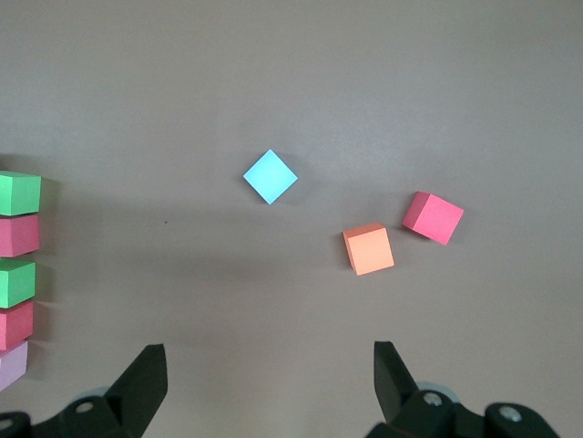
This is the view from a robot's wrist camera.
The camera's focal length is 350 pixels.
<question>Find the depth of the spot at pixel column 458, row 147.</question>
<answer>58.5 centimetres.</answer>
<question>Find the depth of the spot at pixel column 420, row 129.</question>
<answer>58.1 centimetres.</answer>
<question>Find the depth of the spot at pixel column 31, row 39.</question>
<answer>55.6 centimetres.</answer>
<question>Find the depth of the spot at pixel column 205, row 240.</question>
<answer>60.1 centimetres.</answer>
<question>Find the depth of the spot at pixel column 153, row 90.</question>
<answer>56.8 centimetres.</answer>
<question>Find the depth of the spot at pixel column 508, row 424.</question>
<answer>9.1 centimetres.</answer>
